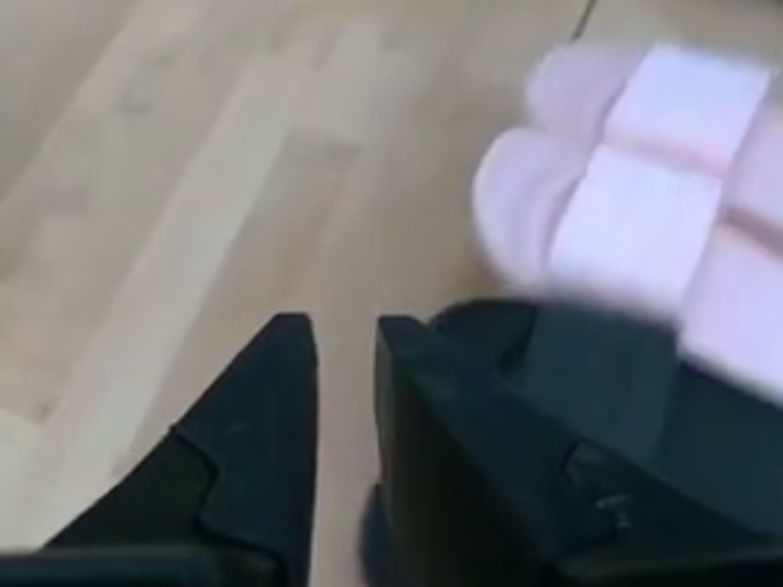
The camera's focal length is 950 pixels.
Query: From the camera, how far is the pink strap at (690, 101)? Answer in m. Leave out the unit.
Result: 0.543
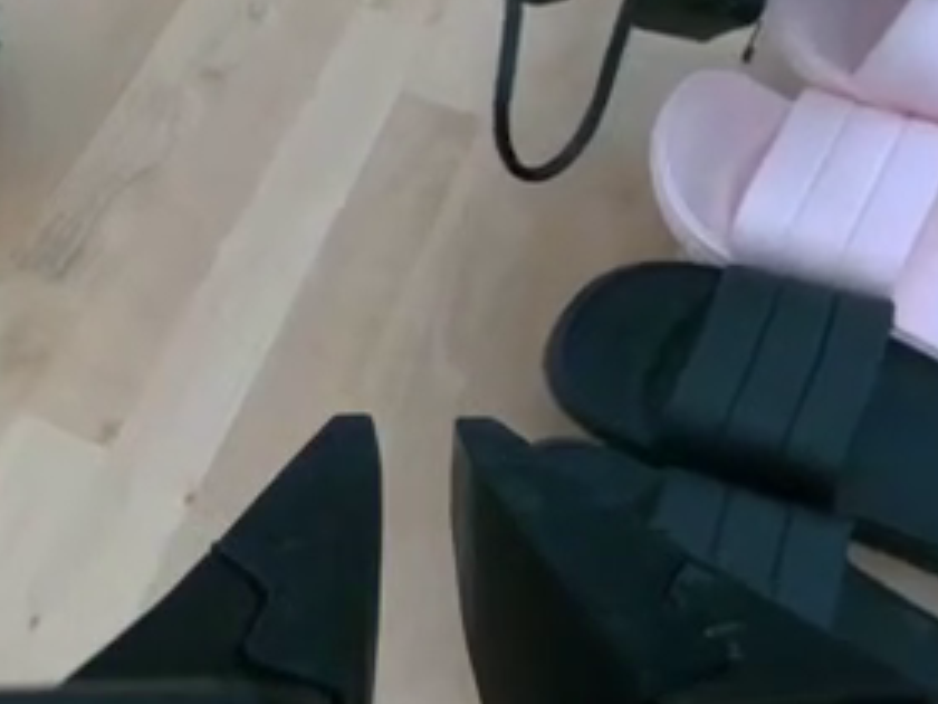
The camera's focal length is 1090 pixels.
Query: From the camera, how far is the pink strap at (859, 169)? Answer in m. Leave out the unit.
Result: 0.473
